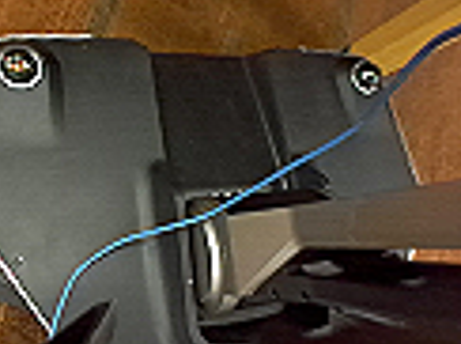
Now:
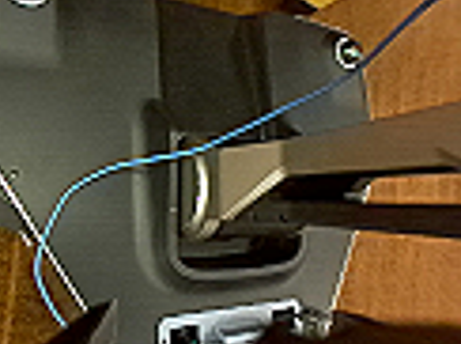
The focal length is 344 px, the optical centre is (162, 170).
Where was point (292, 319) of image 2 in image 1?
out of view
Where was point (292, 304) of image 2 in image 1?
out of view
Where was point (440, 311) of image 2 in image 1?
out of view
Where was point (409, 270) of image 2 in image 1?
out of view
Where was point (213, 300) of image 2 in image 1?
out of view
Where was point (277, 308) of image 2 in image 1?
out of view
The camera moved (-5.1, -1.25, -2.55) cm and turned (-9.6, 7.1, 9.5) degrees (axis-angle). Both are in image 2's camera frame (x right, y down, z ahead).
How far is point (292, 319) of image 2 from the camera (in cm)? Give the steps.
Same point in image 1: out of view, so can't triangulate
Depth by eye ~ 47.1 cm
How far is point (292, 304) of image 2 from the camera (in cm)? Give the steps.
Same point in image 1: out of view, so can't triangulate
Depth by eye ~ 47.9 cm
